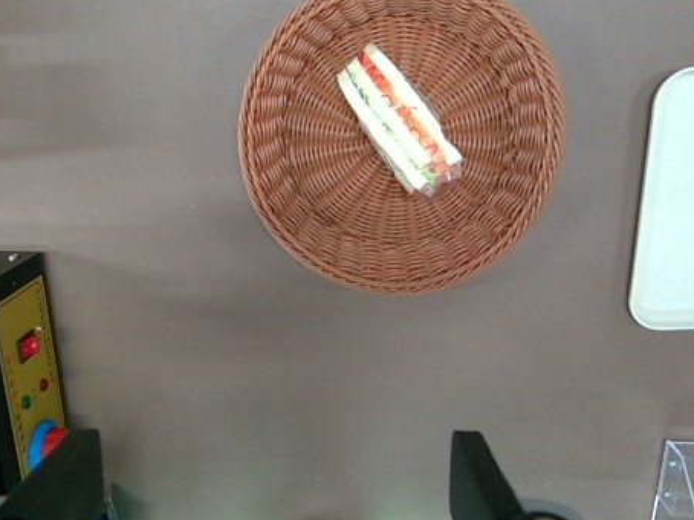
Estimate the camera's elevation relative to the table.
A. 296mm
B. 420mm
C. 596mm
C

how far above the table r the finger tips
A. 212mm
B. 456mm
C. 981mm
B

